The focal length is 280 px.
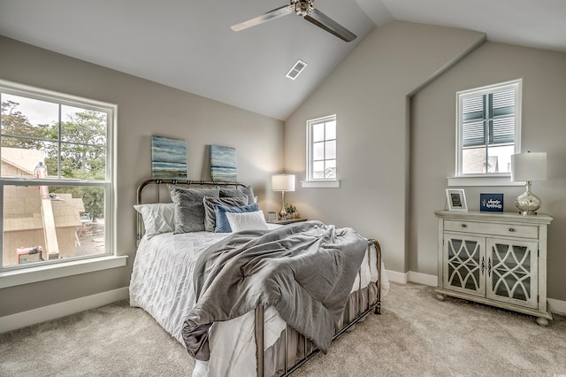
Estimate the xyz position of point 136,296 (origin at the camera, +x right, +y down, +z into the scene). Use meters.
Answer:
(-1.48, 1.09, 2.78)

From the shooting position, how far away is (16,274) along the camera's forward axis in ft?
7.83

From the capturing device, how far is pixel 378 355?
6.57 ft

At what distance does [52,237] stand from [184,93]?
86.0 inches

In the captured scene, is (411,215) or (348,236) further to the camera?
(411,215)

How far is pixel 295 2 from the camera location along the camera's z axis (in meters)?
2.12

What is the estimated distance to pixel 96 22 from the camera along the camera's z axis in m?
2.49

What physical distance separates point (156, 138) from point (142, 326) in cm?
203

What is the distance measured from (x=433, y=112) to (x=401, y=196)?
1.13 metres

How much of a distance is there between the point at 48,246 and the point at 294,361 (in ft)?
8.50

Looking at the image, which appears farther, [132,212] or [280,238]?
[132,212]

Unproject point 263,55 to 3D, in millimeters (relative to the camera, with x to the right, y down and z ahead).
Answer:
(-256, -1709, 3533)

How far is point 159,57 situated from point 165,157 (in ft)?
3.68

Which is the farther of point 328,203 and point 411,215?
point 328,203

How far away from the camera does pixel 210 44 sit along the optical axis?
312 cm

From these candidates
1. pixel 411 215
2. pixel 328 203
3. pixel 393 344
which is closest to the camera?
pixel 393 344

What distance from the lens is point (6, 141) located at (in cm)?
247

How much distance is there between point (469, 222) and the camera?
9.37ft

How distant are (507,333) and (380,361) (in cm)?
127

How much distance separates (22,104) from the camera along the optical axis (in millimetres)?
2555

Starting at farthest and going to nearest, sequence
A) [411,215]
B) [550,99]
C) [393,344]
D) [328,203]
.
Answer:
[328,203] > [411,215] > [550,99] > [393,344]

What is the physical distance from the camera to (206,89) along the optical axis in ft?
12.2

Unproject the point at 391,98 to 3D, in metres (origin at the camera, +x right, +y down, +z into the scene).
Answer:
(1.45, -1.20, 3.68)
